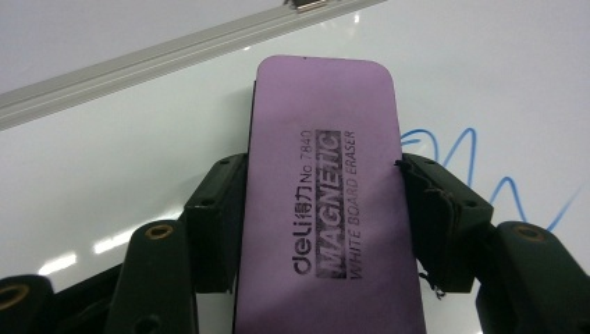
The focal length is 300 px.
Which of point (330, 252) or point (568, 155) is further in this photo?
point (568, 155)

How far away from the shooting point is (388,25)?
0.527ft

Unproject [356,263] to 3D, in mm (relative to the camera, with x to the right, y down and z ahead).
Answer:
(16, 25, 76)

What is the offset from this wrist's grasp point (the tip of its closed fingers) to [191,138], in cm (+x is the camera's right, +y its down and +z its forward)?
(-5.4, -1.8, 1.4)

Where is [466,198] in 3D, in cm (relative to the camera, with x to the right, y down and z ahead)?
(4.0, 0.7, 6.9)

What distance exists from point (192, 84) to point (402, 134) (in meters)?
0.10

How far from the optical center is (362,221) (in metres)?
0.08

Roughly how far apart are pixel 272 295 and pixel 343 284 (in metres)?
0.02

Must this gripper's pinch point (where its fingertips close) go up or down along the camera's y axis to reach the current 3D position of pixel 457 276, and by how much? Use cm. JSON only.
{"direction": "down", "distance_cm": 1.9}

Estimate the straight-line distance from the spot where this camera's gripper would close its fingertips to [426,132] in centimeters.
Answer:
5.8

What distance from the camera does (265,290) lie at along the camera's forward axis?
7.2cm

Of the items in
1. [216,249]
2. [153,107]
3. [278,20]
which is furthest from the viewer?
[278,20]

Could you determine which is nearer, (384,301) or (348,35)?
(384,301)

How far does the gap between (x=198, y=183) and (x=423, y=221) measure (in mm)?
83

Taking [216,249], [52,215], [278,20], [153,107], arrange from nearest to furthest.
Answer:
[216,249] < [52,215] < [153,107] < [278,20]

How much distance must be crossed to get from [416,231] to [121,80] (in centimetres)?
13.6

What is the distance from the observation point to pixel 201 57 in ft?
0.47

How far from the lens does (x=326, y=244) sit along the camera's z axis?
3.04 inches

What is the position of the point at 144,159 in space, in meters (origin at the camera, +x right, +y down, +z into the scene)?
(-0.060, -0.003, 0.121)

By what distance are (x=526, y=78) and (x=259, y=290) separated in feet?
0.55

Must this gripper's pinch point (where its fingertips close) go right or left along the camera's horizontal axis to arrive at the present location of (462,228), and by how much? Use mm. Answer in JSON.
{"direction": "right", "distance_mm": 27}

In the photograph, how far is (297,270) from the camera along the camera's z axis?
74 mm

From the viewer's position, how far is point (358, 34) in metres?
0.16

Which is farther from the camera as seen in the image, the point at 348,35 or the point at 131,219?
the point at 348,35

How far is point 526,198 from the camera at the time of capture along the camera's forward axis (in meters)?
0.13

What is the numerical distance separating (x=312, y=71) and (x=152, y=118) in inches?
2.93

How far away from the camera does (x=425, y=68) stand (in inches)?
5.93
